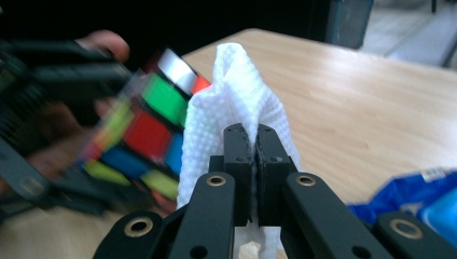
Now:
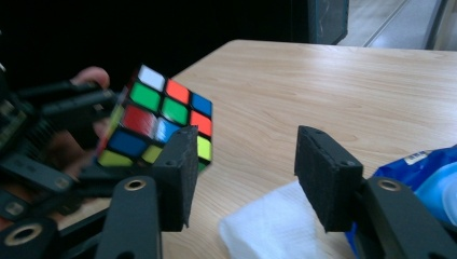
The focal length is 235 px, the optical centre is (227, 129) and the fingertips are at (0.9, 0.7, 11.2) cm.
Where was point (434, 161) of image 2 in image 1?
[453, 180]
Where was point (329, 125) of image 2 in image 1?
[341, 129]
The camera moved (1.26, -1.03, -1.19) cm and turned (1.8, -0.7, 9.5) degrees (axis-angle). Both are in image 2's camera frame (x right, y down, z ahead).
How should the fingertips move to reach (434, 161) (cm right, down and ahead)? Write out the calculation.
Same point in image 1: (453, 180)
Lens distortion: small
With the camera's turn undone = (453, 180) rotated by (-1.8, 0.7, -9.5) degrees = (466, 149)
Disparity in x = 466 - 434 = 32 px
Pixels from centre = 466 - 227 = 239 px
Depth = (focal length * move right - pixels from centre * move ahead) / disparity = (235 * 1.26 - 239 * (-1.19)) / 32 = (296.1 - (-284.41)) / 32 = 580.51 / 32 = 18.1 cm
Right of the camera ≈ 16.1 cm
Down from the camera ≈ 2.5 cm
From the fingertips = (right, down, depth) - fingertips = (16.1, 2.5, 18.1) - (0.9, 0.7, 11.2) = (15.2, 1.8, 6.9) cm
Between the fingers? no
